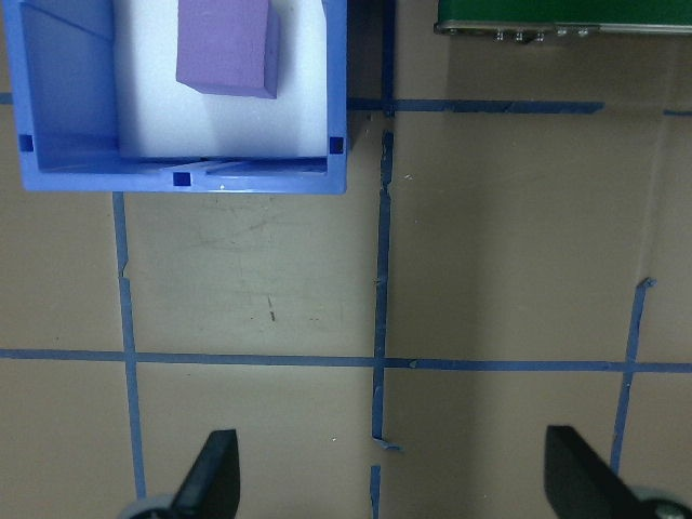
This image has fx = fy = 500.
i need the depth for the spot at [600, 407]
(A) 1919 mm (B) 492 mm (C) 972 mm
B

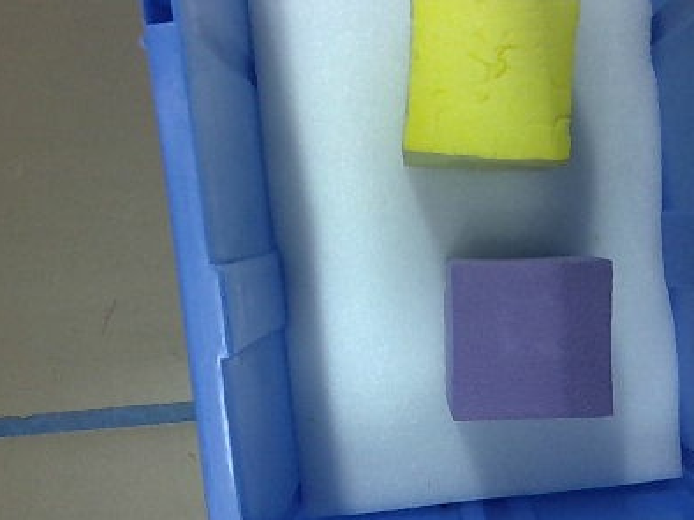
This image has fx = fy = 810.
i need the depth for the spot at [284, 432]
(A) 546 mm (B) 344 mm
B

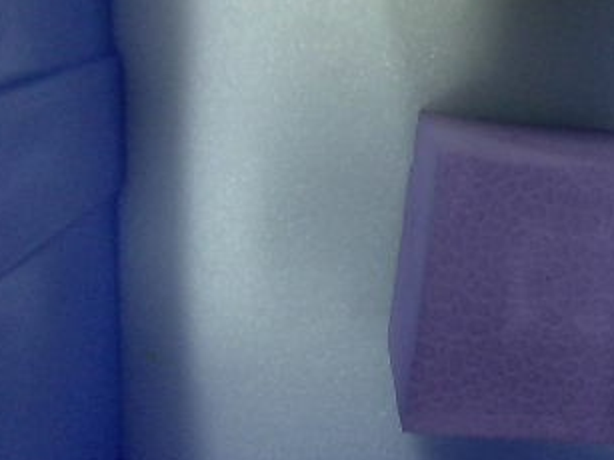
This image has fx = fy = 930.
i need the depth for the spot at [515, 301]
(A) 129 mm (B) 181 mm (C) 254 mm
B

